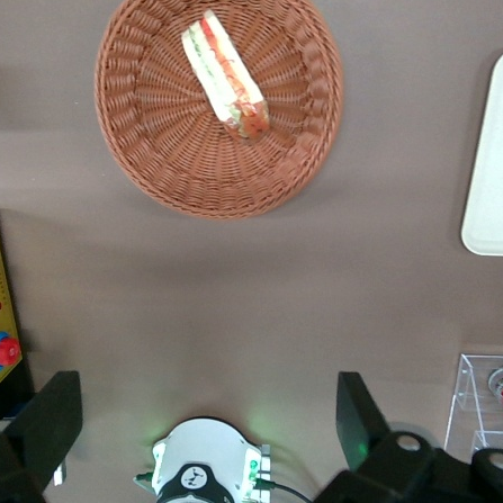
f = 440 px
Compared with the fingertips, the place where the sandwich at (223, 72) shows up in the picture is higher.
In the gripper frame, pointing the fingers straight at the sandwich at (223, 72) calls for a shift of 9 millimeters to the left and 176 millimeters up.
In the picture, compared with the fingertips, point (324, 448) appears lower.
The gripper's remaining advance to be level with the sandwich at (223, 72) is 330 millimeters.
